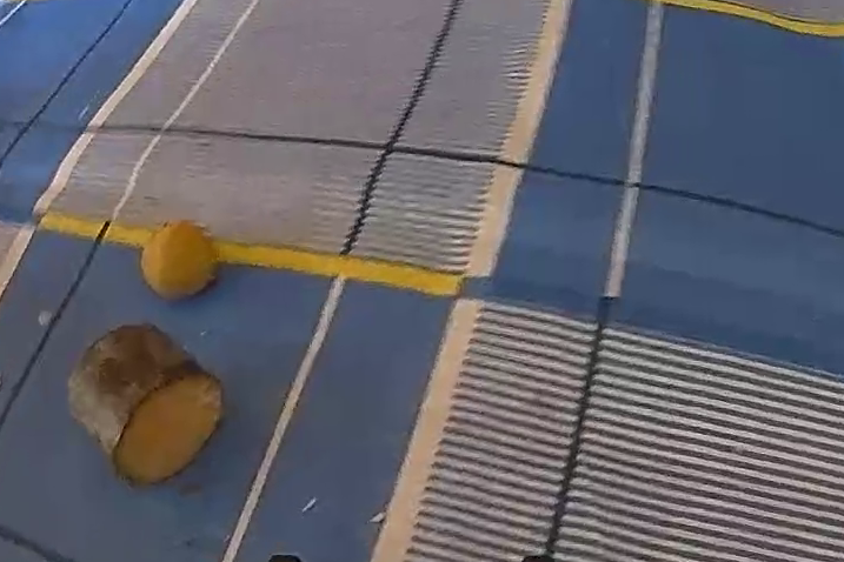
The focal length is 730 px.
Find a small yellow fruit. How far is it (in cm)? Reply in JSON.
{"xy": [179, 259], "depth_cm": 20.9}
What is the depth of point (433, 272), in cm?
20.8
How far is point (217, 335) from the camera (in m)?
0.211
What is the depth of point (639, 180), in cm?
21.0
